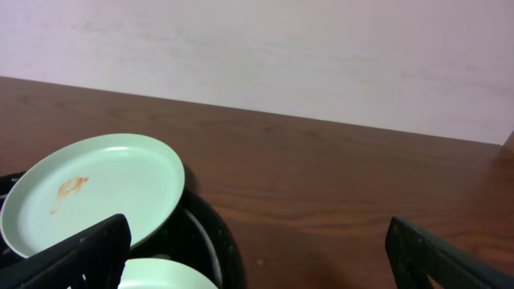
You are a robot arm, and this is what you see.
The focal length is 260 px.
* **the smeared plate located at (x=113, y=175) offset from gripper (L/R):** 182 mm left
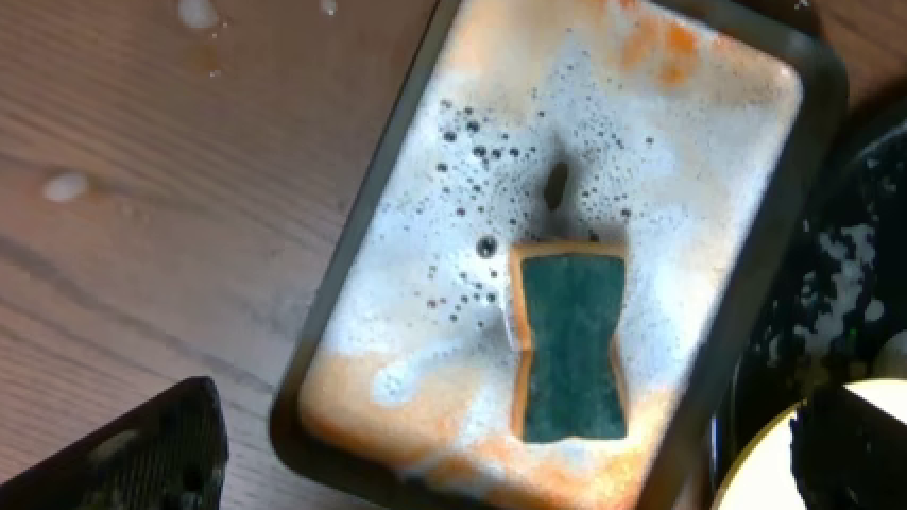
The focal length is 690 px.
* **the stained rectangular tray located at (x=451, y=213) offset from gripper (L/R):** 28 mm left
